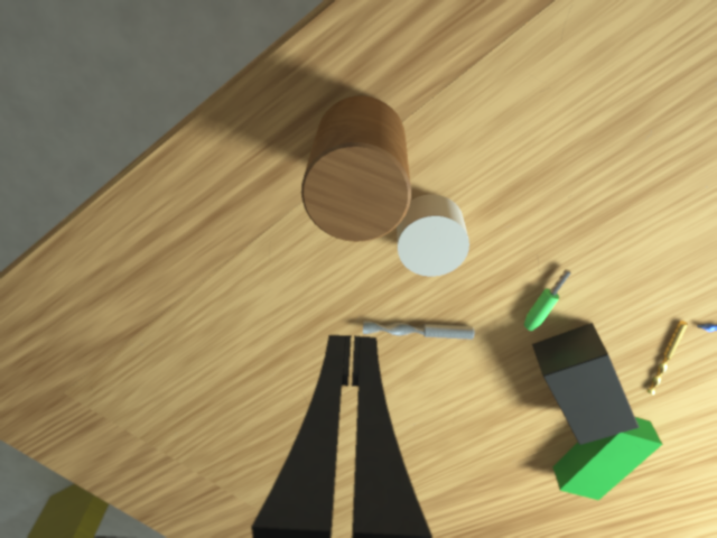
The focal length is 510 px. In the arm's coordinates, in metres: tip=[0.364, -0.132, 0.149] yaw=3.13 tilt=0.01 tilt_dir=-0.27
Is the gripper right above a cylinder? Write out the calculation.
Cylinder: at (357, 170)
Going straight down, the gripper lands at: (363, 186)
Error right in the image ~ -0.001 m
Error up in the image ~ 0.038 m
Image right, in the arm's axes = (cos(yaw), sin(yaw)) = (cos(3.13), sin(3.13)) = (-1.000, 0.012)
Image up, in the arm's axes = (-sin(yaw), cos(yaw)) = (-0.012, -1.000)
Move = error right * image right + error up * image up = -0.001 * (-1.000, 0.012) + 0.038 * (-0.012, -1.000) = (0.001, -0.038) m
Goal = tip + move = (0.364, -0.132) + (0.001, -0.038) = (0.365, -0.170) m
Distance to move = sqrt(0.001**2 + (-0.038)**2) = 0.038 m
Lined up (within 0.02 m)? 0.038 >= 0.02, so no
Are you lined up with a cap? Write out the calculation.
Cap: at (433, 235)
Going straight down, the gripper lands at: (363, 186)
Error right in the image ~ 0.037 m
Error up in the image ~ -0.013 m
Image right, in the arm's axes = (cos(yaw), sin(yaw)) = (cos(3.13), sin(3.13)) = (-1.000, 0.012)
Image up, in the arm's axes = (-sin(yaw), cos(yaw)) = (-0.012, -1.000)
Move = error right * image right + error up * image up = 0.037 * (-1.000, 0.012) + (-0.013) * (-0.012, -1.000) = (-0.037, 0.013) m
Goal = tip + move = (0.364, -0.132) + (-0.037, 0.013) = (0.327, -0.119) m
Distance to move = sqrt((-0.037)**2 + 0.013**2) = 0.039 m
Lined up (within 0.02 m)? 0.039 >= 0.02, so no
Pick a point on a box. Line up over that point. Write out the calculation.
Box: at (585, 383)
Going straight down, the gripper lands at: (363, 186)
Error right in the image ~ 0.142 m
Error up in the image ~ -0.107 m
Image right, in the arm's axes = (cos(yaw), sin(yaw)) = (cos(3.13), sin(3.13)) = (-1.000, 0.012)
Image up, in the arm's axes = (-sin(yaw), cos(yaw)) = (-0.012, -1.000)
Move = error right * image right + error up * image up = 0.142 * (-1.000, 0.012) + (-0.107) * (-0.012, -1.000) = (-0.141, 0.109) m
Goal = tip + move = (0.364, -0.132) + (-0.141, 0.109) = (0.223, -0.023) m
Distance to move = sqrt((-0.141)**2 + 0.109**2) = 0.178 m
Lined up already (within 0.02 m)? 0.178 >= 0.02, so no
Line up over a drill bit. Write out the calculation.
Drill bit: at (421, 330)
Going straight down, the gripper lands at: (363, 186)
Error right in the image ~ 0.042 m
Error up in the image ~ -0.093 m
Image right, in the arm's axes = (cos(yaw), sin(yaw)) = (cos(3.13), sin(3.13)) = (-1.000, 0.012)
Image up, in the arm's axes = (-sin(yaw), cos(yaw)) = (-0.012, -1.000)
Move = error right * image right + error up * image up = 0.042 * (-1.000, 0.012) + (-0.093) * (-0.012, -1.000) = (-0.041, 0.094) m
Goal = tip + move = (0.364, -0.132) + (-0.041, 0.094) = (0.323, -0.038) m
Distance to move = sqrt((-0.041)**2 + 0.094**2) = 0.103 m
Lined up already (within 0.02 m)? 0.103 >= 0.02, so no
